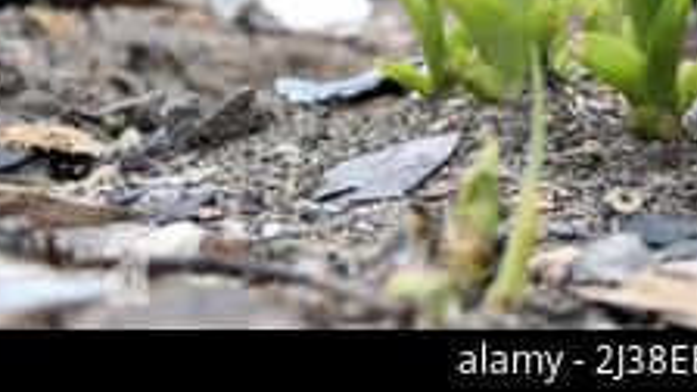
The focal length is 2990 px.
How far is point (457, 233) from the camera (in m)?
0.802
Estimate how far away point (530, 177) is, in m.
0.795
